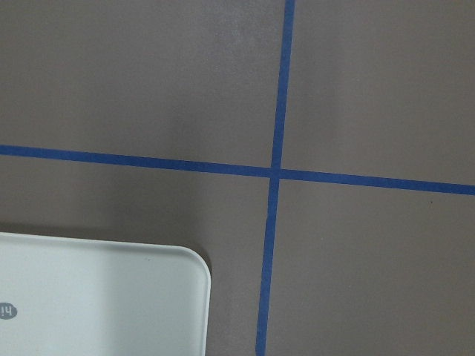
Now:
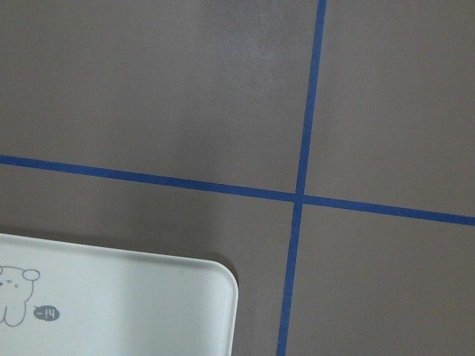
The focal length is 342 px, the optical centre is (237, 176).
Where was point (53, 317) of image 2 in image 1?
[10, 315]
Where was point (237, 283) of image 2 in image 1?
[210, 269]
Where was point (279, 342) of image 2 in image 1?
[258, 329]
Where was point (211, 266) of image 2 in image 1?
[180, 252]
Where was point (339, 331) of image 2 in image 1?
[323, 315]
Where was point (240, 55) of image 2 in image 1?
[202, 13]
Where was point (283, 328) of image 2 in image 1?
[263, 315]
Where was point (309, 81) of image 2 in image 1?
[282, 39]
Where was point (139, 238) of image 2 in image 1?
[100, 225]
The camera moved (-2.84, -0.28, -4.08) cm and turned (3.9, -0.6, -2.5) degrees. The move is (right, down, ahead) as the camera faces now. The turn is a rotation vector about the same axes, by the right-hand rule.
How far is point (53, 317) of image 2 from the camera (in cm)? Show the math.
In image 1: (10, 315)
Lens distortion: small
Without the rotation = (10, 315) rotated by (-3.9, 0.6, 2.5) degrees = (2, 331)
Disparity in x = 2 - 53 = -51 px
Pixels from centre = 2 - 237 = -235 px
Depth = (focal length · move right - pixels from centre · move ahead) / disparity = (342 · (-2.84) - (-235) · (-4.08)) / (-51) = (-971.28 - 958.8) / (-51) = -1930.08 / (-51) = 37.8 cm
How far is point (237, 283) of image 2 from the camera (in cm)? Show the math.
In image 1: (210, 269)
Lens distortion: small
Without the rotation = (210, 269) rotated by (-3.9, 0.6, 2.5) degrees = (208, 293)
Disparity in x = 208 - 237 = -29 px
Pixels from centre = 208 - 237 = -29 px
Depth = (focal length · move right - pixels from centre · move ahead) / disparity = (342 · (-2.84) - (-29) · (-4.08)) / (-29) = (-971.28 - 118.32) / (-29) = -1089.6 / (-29) = 37.6 cm
